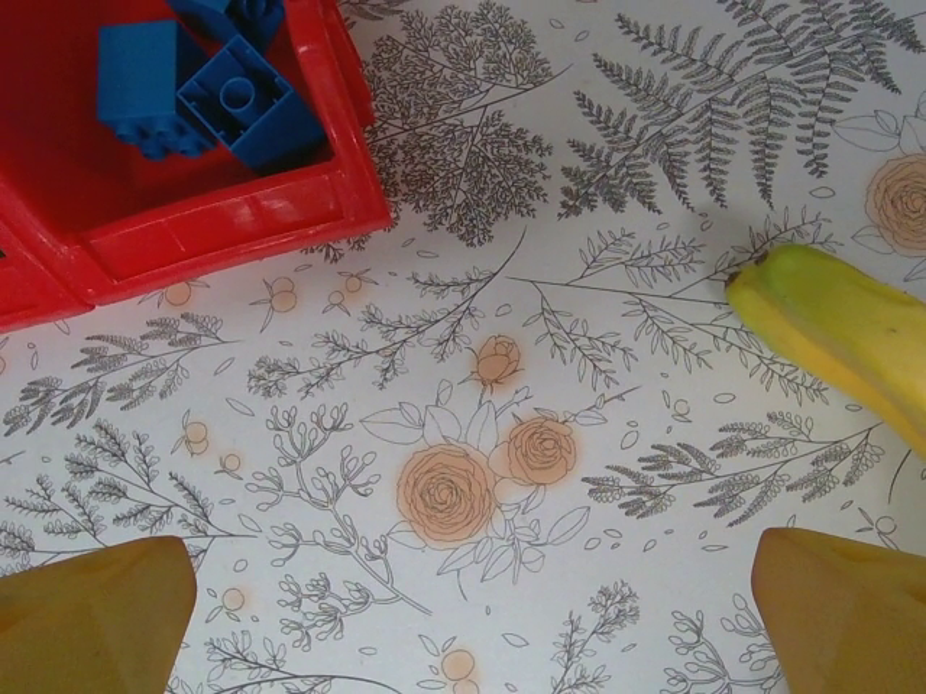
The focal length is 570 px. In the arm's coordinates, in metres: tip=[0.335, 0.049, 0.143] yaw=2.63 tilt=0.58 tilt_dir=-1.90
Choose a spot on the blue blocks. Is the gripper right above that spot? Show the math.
Blue blocks: pixel (217, 87)
Spot straight below the gripper: (508, 481)
Error right in the image ≈ -0.101 m
Error up in the image ≈ 0.146 m
Image right, in the arm's axes = (cos(yaw), sin(yaw)) = (cos(2.63), sin(2.63)) = (-0.872, 0.490)
Image up, in the arm's axes = (-sin(yaw), cos(yaw)) = (-0.490, -0.872)
Move = error right × image right + error up × image up = -0.101 × (-0.872, 0.490) + 0.146 × (-0.490, -0.872) = (0.017, -0.177) m
Target = tip + move = (0.335, 0.049) + (0.017, -0.177) = (0.352, -0.128) m
Distance to move = √(0.017² + (-0.177)²) = 0.178 m
Lined up (within 0.02 m)? 0.178 ≥ 0.02, so no
